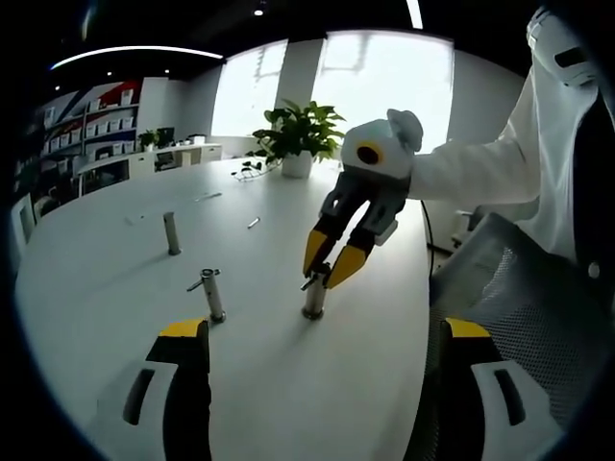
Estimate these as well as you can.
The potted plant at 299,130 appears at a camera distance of 77.8 centimetres.
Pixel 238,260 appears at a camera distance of 28.8 centimetres.
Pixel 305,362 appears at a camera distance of 16.5 centimetres.
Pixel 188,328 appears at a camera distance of 7.9 centimetres.
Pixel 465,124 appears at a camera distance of 157.7 centimetres.
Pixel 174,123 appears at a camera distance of 354.8 centimetres.
